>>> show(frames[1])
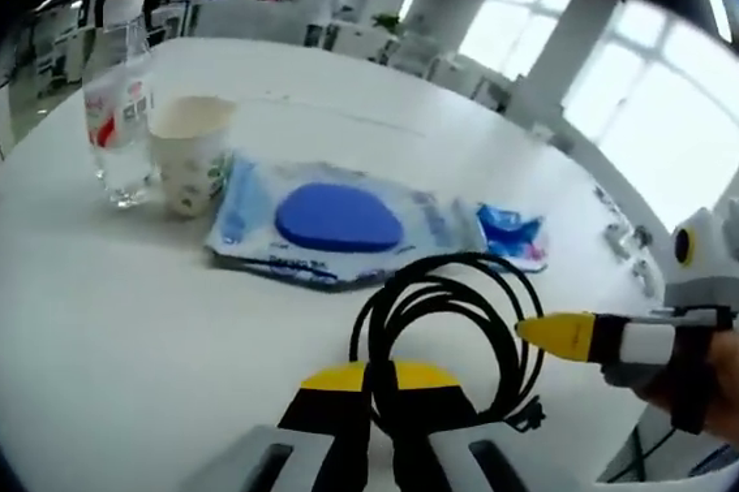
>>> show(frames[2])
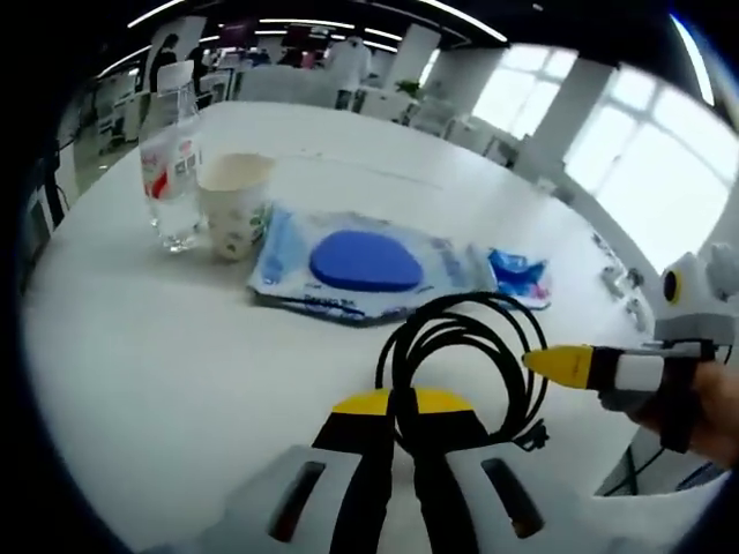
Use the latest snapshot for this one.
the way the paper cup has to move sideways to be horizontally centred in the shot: right.
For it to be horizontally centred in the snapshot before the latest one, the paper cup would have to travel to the right.
